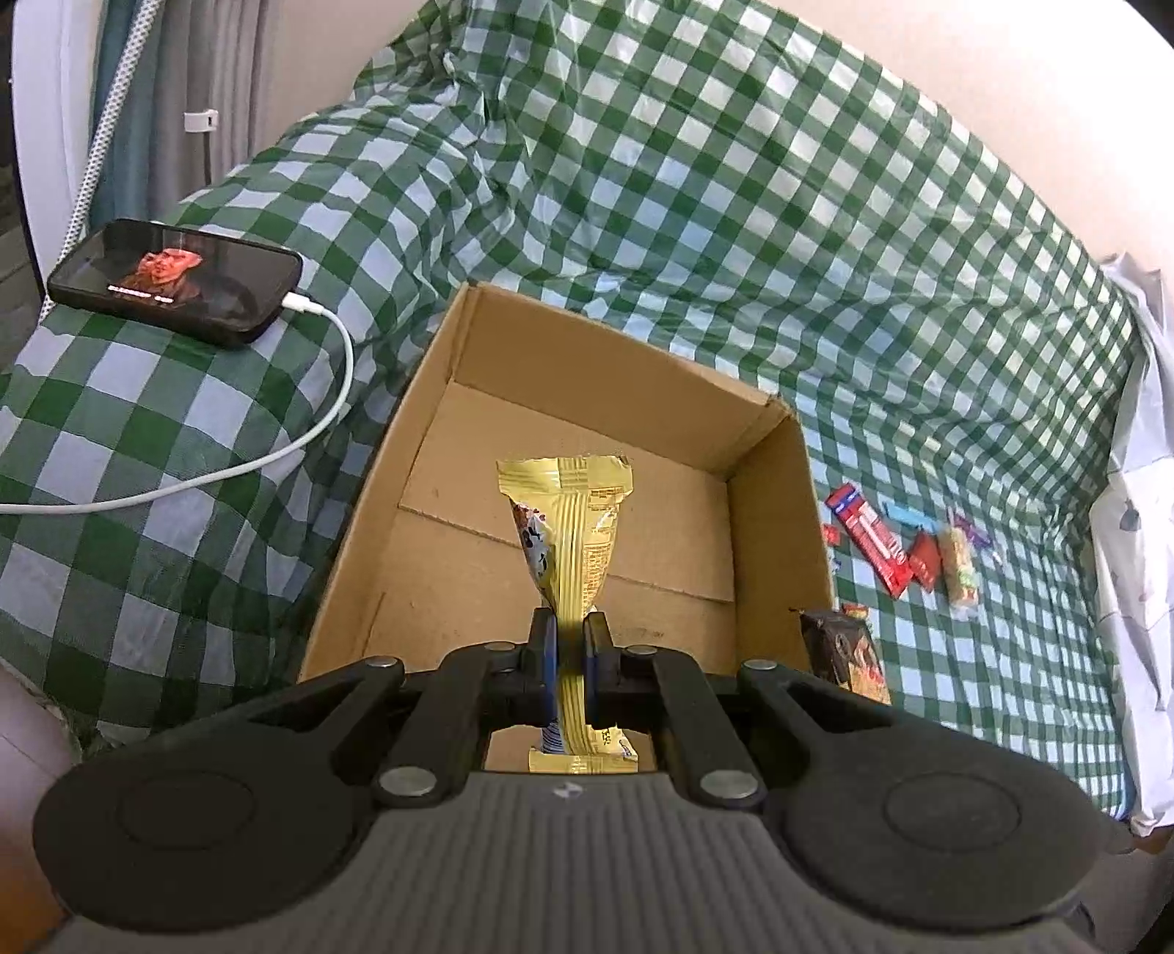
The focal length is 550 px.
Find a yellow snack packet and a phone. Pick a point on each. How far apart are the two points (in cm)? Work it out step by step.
Yellow snack packet: at (569, 536), depth ≈ 15.1 cm
Phone: at (177, 283), depth ≈ 22.4 cm
Offset across the image ≈ 24.8 cm
Depth offset = 22.4 − 15.1 = 7.3 cm
Total distance = √(offset across the image² + depth offset²) = √(24.8² + 7.3²) = 25.9 cm
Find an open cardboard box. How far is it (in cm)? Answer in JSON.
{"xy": [778, 514], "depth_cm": 39.7}
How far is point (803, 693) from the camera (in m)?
0.08
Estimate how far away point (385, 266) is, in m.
0.36
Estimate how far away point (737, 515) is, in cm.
45.5
